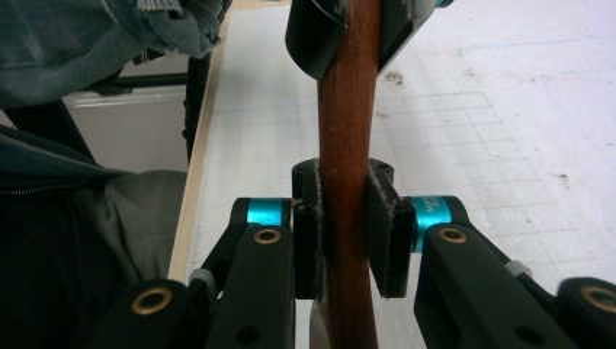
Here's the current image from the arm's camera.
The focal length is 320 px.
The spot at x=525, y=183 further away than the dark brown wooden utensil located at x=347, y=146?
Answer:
Yes.
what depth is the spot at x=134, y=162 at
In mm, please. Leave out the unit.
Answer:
1138
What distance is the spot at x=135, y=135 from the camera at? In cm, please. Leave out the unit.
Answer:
122.1
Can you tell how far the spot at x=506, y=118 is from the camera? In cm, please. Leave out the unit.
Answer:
26.1
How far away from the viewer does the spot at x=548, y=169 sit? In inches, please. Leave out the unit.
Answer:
8.9
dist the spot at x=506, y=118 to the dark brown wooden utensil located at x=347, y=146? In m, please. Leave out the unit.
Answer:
0.237
